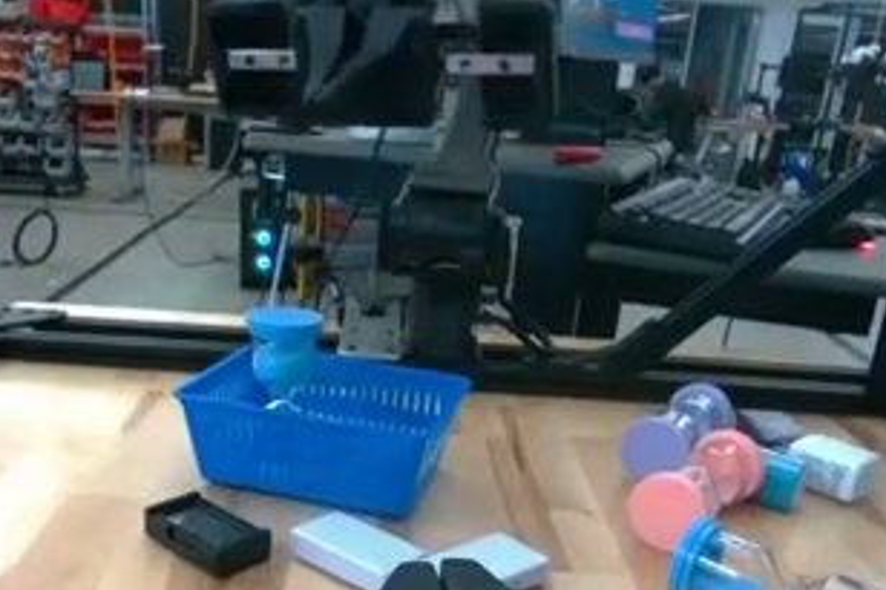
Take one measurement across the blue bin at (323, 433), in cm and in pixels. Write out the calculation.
True size ≈ 14.7 cm
Edge pixels: (182, 406), (441, 449)
Size in the image = √((441 - 182)² + (449 - 406)²) = 263 px
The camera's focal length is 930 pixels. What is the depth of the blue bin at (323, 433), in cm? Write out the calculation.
Distance from the camera = focal length × true size / size in the image = 930 × 14.7 / 263 = 52.0 cm
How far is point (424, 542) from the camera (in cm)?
49.8
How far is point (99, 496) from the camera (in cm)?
52.7
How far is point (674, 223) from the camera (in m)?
0.98
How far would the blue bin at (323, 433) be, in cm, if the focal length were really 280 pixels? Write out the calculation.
Distance from the camera = focal length × true size / size in the image = 280 × 14.7 / 263 = 15.7 cm
